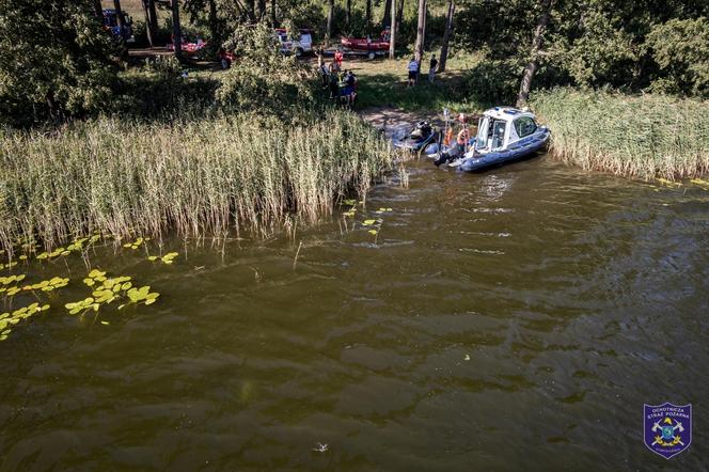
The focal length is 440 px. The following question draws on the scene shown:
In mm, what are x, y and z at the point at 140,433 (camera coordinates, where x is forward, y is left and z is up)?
(4781, 2323, -2138)

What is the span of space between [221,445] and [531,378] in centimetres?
376

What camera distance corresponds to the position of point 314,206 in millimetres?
10125

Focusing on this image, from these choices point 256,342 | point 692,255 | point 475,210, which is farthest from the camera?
point 475,210

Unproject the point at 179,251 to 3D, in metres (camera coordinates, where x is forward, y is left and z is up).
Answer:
(8.65, 3.43, -0.30)

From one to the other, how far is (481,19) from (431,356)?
1855 centimetres

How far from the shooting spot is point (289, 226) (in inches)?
378

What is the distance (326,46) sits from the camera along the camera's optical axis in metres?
29.5

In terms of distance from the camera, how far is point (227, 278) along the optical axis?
25.6 feet

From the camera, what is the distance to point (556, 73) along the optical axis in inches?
818

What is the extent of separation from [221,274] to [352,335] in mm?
2930

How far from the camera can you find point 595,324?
658 cm

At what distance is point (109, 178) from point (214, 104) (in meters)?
6.39

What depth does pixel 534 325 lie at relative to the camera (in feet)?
21.5

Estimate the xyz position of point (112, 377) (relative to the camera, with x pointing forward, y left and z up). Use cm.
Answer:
(554, 304, -178)

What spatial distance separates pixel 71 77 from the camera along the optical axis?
1294 centimetres

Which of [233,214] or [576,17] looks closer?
[233,214]

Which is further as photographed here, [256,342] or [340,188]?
[340,188]

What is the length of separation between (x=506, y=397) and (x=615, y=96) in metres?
16.6

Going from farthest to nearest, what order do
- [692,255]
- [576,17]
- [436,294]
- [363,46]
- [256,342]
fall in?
[363,46] > [576,17] > [692,255] > [436,294] > [256,342]

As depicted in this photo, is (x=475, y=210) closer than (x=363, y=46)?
Yes

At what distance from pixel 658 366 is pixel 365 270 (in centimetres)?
453

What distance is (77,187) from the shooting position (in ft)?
30.0
